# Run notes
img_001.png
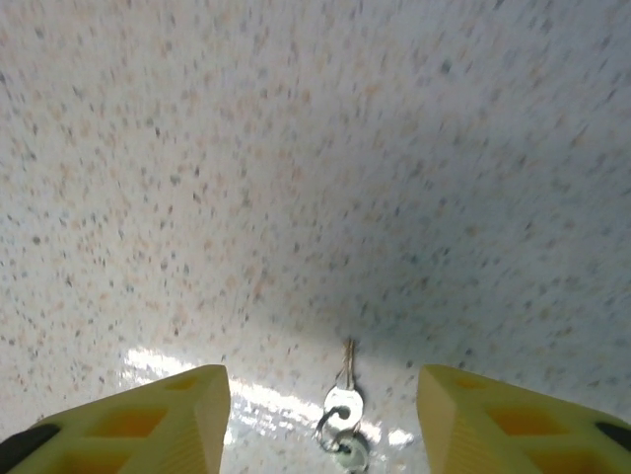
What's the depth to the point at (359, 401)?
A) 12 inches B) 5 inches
B
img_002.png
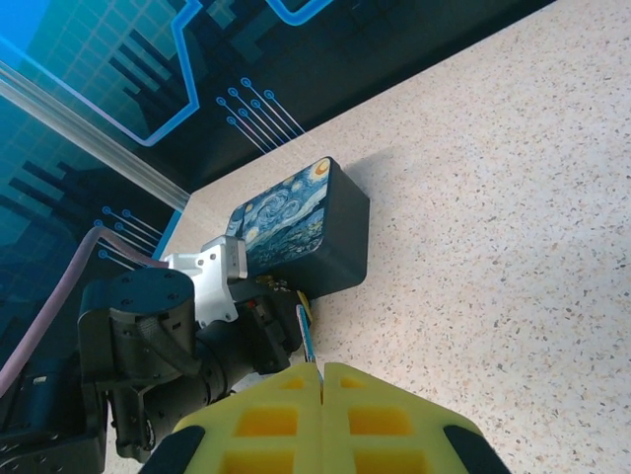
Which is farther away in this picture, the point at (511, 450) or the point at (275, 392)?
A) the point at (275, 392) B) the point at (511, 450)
B
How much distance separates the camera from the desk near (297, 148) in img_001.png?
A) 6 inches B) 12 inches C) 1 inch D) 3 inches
A
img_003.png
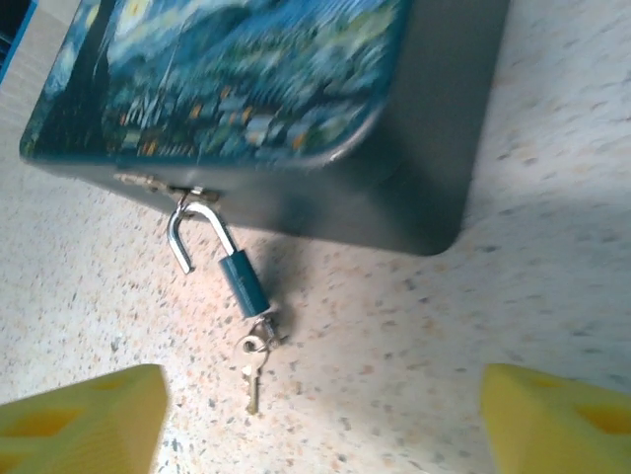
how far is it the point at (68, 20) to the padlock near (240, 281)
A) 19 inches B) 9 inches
A
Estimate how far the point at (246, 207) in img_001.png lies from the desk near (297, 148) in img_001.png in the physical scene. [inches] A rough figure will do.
1 inch.
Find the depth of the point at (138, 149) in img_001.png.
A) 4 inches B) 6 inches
B
